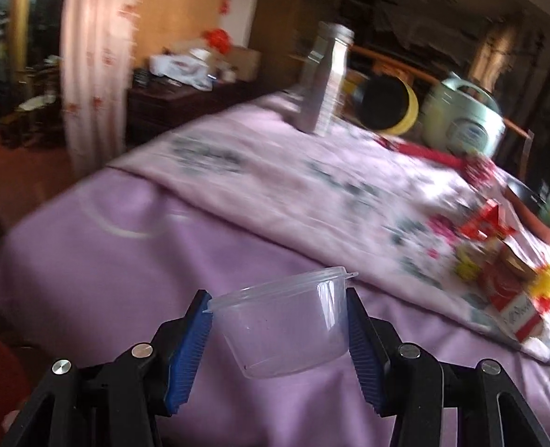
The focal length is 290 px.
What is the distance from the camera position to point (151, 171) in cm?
28.9

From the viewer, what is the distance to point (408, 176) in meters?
0.462

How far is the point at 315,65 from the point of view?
0.449 metres

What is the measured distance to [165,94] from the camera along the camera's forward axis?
1.597 m

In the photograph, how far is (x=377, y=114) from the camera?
0.614m

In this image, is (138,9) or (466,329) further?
(138,9)

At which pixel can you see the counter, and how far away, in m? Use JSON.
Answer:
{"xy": [99, 279], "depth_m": 0.183}

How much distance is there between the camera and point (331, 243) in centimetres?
27.4

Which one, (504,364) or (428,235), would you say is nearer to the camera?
(504,364)

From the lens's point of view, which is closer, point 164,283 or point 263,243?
point 164,283

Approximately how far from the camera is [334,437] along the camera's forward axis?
0.434ft

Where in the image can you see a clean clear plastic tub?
(284, 326)

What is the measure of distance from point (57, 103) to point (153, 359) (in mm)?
3242

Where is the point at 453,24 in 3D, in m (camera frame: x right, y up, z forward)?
(3.017, 3.377, 3.289)

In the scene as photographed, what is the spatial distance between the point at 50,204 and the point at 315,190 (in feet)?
0.976

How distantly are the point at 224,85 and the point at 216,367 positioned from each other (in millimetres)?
2180

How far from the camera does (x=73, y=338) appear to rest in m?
0.145

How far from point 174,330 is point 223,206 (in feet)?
0.649

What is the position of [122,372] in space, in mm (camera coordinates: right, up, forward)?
(-41, -40, 62)
